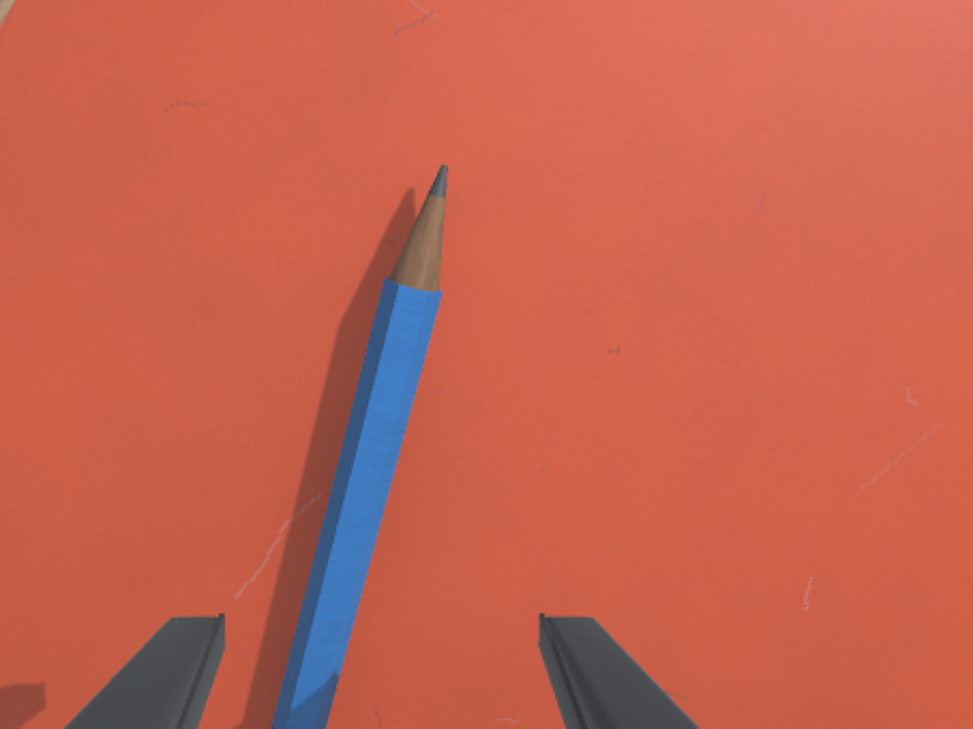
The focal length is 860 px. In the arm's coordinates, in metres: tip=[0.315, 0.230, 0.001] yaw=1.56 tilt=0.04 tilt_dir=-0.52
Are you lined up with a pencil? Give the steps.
Pencil: at (356, 500)
Where the gripper would land: (385, 525)
Offset right in the image ≈ -0.004 m
Offset up in the image ≈ 0.008 m
Image right, in the arm's axes = (cos(yaw), sin(yaw)) = (cos(1.56), sin(1.56)) = (0.011, 1.000)
Image up, in the arm's axes = (-sin(yaw), cos(yaw)) = (-1.000, 0.011)
Move = offset right * image right + offset up * image up = -0.004 * (0.011, 1.000) + 0.008 * (-1.000, 0.011) = (-0.008, -0.004) m
Target = tip + move = (0.315, 0.230) + (-0.008, -0.004) = (0.307, 0.226) m
Distance to move = sqrt((-0.008)^2 + (-0.004)^2) = 0.009 m
Lined up (within 0.02 m)? 0.009 < 0.02, so yes
